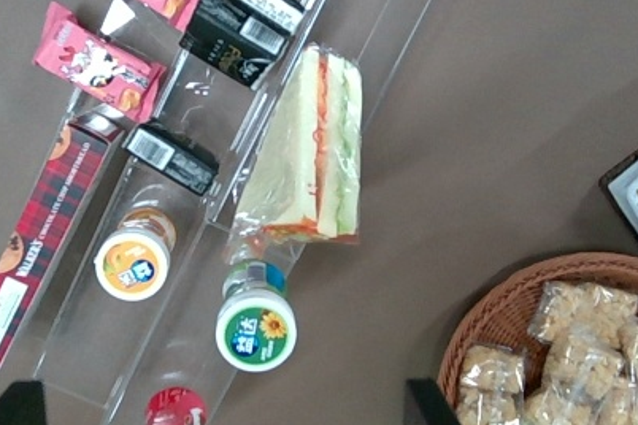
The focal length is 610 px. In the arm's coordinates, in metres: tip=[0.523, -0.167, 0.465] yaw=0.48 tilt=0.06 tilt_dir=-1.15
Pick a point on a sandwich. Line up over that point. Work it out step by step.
Sandwich: pixel (302, 189)
Spot straight below the gripper: (258, 173)
Gap right in the picture ≈ 0.029 m
Gap up in the picture ≈ 0.002 m
Picture right, in the arm's axes = (cos(yaw), sin(yaw)) = (cos(0.48), sin(0.48)) = (0.887, 0.462)
Picture up, in the arm's axes = (-sin(yaw), cos(yaw)) = (-0.462, 0.887)
Move = gap right × picture right + gap up × picture up = 0.029 × (0.887, 0.462) + 0.002 × (-0.462, 0.887) = (0.025, 0.015) m
Target = tip + move = (0.523, -0.167) + (0.025, 0.015) = (0.548, -0.152) m
Distance to move = √(0.025² + 0.015²) = 0.029 m
Lined up to begin with (within 0.02 m)? 0.029 ≥ 0.02, so no
